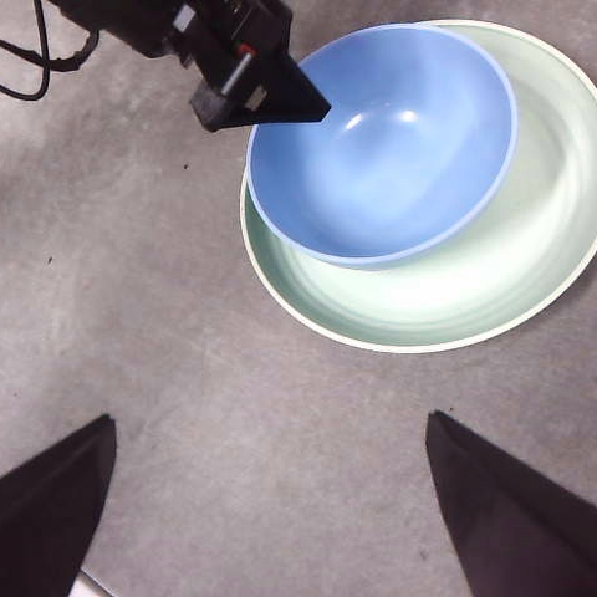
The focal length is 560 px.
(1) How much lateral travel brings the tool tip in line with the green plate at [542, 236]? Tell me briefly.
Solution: 0.142 m to the right.
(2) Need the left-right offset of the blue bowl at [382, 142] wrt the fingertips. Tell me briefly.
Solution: Approximately 0.068 m to the right.
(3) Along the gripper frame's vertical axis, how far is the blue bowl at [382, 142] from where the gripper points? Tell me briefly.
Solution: Should be 0.036 m up.
